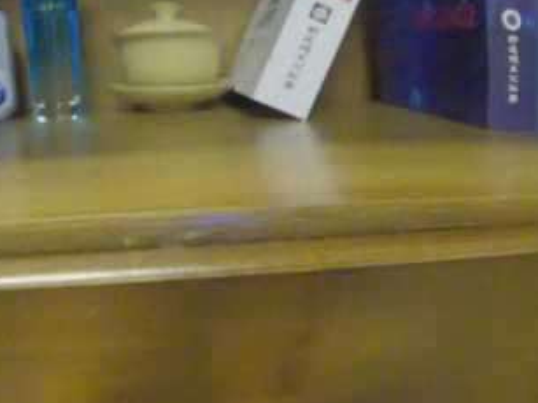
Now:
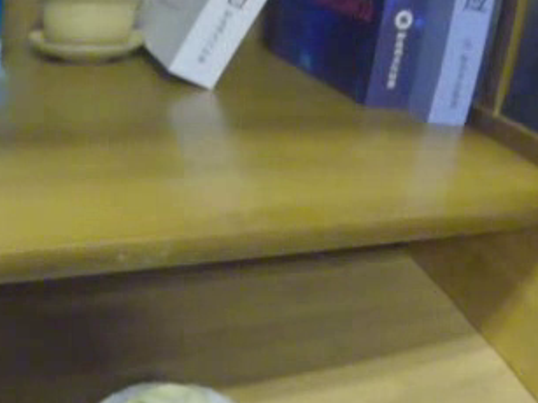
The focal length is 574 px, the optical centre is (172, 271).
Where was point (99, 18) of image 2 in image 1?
[179, 56]
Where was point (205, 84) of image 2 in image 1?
[298, 114]
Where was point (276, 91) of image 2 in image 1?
[383, 120]
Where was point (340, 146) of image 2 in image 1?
[459, 150]
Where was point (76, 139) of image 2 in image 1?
[130, 150]
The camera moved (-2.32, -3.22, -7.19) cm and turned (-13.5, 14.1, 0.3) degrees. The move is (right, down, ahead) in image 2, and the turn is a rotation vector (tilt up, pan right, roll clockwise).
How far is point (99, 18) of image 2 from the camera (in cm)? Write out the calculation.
Same point in image 1: (179, 56)
Lens distortion: too large to triangulate
Depth ≈ 36.0 cm
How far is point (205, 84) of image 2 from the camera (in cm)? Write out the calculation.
Same point in image 1: (298, 114)
Lens distortion: too large to triangulate
Depth ≈ 34.7 cm
